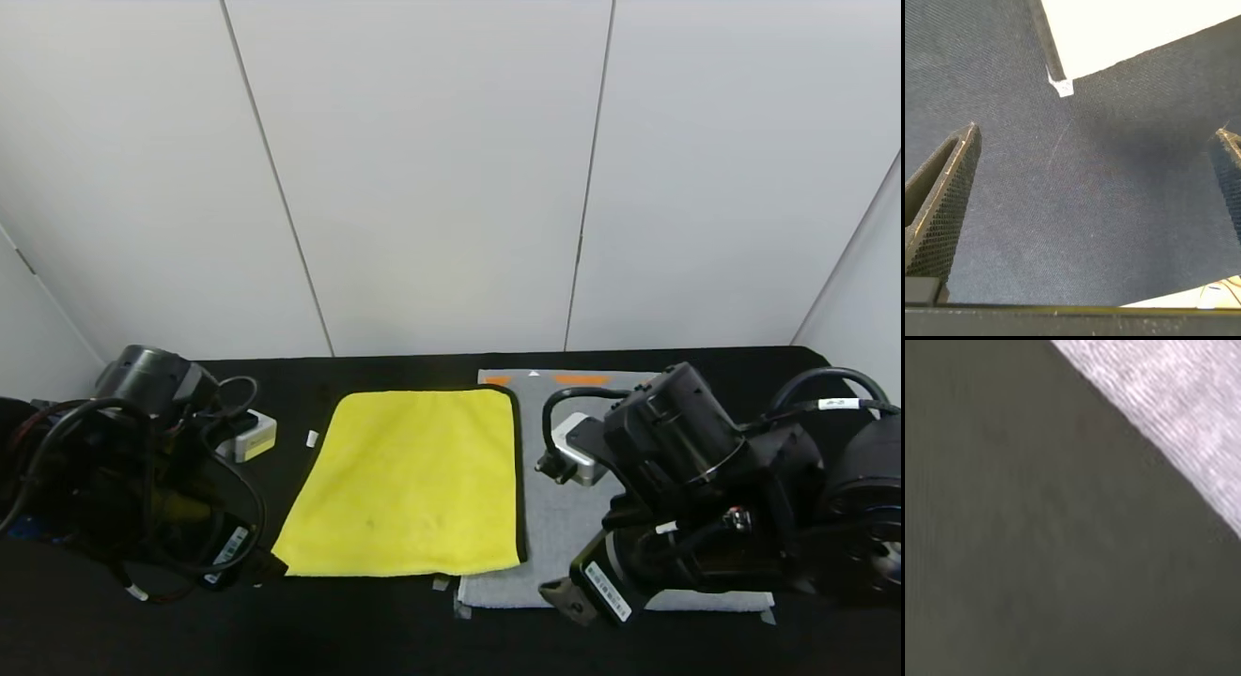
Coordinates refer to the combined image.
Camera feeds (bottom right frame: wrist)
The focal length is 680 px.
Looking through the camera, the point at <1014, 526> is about 25.6 cm away.
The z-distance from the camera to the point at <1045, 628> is 26.7 cm.
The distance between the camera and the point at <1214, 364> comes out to 23.3 cm.
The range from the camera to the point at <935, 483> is 25.2 cm.
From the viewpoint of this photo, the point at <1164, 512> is 25.2 cm away.
